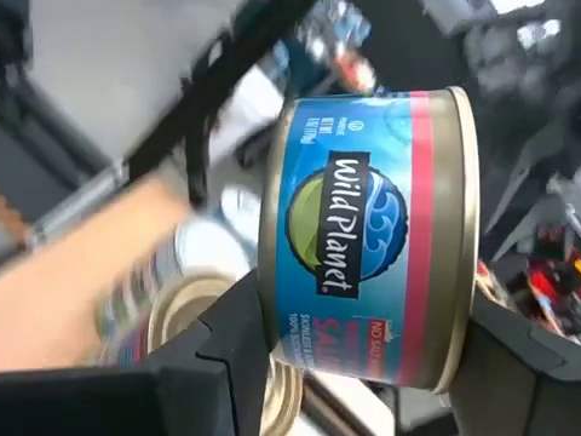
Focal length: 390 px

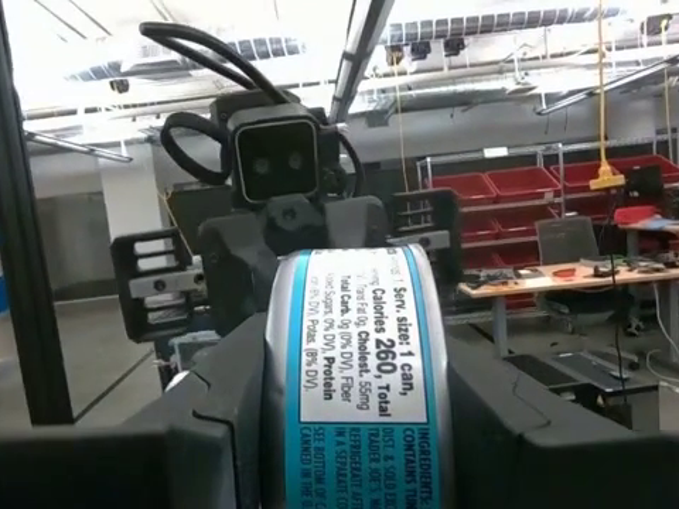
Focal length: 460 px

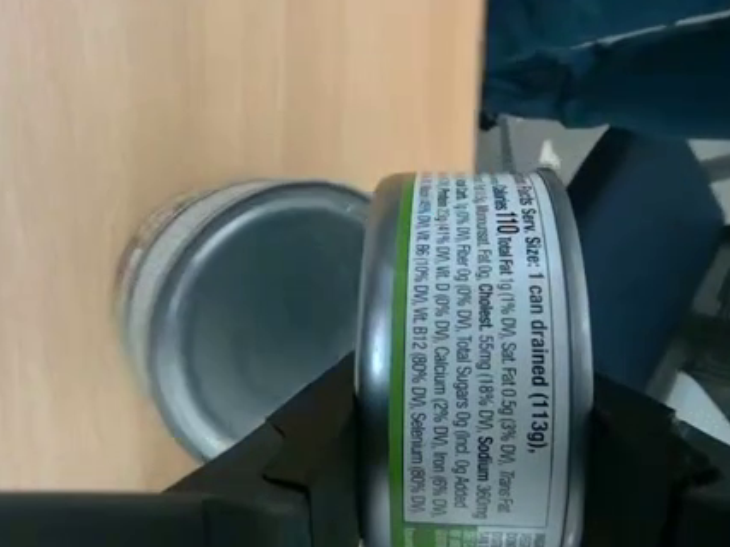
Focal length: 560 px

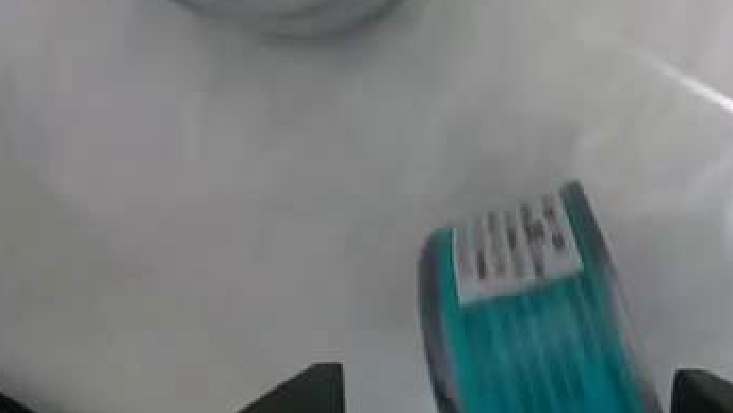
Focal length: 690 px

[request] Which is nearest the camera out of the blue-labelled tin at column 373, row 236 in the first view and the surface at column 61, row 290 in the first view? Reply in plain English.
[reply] It looks like the blue-labelled tin at column 373, row 236 in the first view is nearer.
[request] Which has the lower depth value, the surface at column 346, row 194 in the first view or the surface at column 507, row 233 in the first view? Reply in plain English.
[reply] Closer: the surface at column 346, row 194 in the first view
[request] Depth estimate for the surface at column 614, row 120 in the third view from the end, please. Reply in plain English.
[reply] Looks like 508.4cm.
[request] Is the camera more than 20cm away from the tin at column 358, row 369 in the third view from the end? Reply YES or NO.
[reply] NO.
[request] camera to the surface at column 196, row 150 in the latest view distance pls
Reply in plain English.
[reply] Depth: 20.5cm.
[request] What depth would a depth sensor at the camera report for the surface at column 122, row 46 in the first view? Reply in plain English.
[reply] 253.4cm, roughly.
